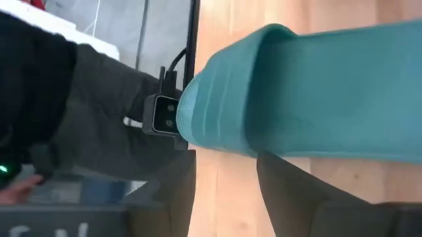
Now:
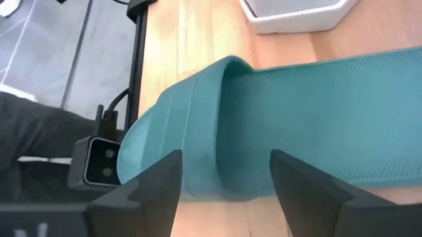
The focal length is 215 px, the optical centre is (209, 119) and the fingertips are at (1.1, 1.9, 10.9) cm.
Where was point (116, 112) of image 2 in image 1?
[175, 72]
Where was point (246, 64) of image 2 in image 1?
[289, 31]
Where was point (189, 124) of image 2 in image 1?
[227, 91]
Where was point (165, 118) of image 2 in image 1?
[210, 84]
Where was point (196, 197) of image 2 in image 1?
[231, 150]
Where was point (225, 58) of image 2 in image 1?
[265, 28]
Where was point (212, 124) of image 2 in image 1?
[243, 95]
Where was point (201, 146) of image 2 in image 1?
[233, 112]
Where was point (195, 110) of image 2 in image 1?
[232, 79]
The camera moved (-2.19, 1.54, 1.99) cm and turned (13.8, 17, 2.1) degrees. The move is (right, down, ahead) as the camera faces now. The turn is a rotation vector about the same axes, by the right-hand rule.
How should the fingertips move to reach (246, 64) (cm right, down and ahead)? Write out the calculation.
Same point in image 1: (289, 31)
Lens distortion: small
With the camera's turn undone = (289, 31) rotated by (-13.8, -17, -2.1) degrees = (217, 89)
Disparity in x = 217 - 246 = -29 px
Pixels from centre = 217 - 209 = 8 px
Depth = (focal length * move right - pixels from centre * move ahead) / disparity = (215 * (-2.19) - 8 * 1.99) / (-29) = (-470.85 - 15.92) / (-29) = -486.77 / (-29) = 16.8 cm
Right of the camera = (x - centre x) * depth / focal length = (246 - 209) * 16.8 / 215 = 2.9 cm
Down from the camera = (y - centre y) * depth / focal length = (64 - 119) * 16.8 / 215 = -4.3 cm
From the fingertips = (right, down, depth) - fingertips = (2.9, -4.3, 16.8) - (1.1, 1.9, 10.9) = (1.8, -6.2, 5.9) cm
Is that point where the fingertips would close? no
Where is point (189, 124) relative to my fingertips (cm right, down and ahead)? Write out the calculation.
Same point in image 1: (227, 91)
Lens distortion: small
With the camera's turn undone = (227, 91) rotated by (-13.8, -17, -2.1) degrees = (162, 144)
Disparity in x = 162 - 189 = -27 px
Pixels from centre = 162 - 209 = -47 px
Depth = (focal length * move right - pixels from centre * move ahead) / disparity = (215 * (-2.19) - (-47) * 1.99) / (-27) = (-470.85 - (-93.53)) / (-27) = -377.32 / (-27) = 14.0 cm
Right of the camera = (x - centre x) * depth / focal length = (189 - 209) * 14.0 / 215 = -1.3 cm
Down from the camera = (y - centre y) * depth / focal length = (124 - 119) * 14.0 / 215 = 0.3 cm
From the fingertips = (right, down, depth) - fingertips = (-1.3, 0.3, 14.0) - (1.1, 1.9, 10.9) = (-2.4, -1.6, 3.1) cm
Is that point where the fingertips would close? no
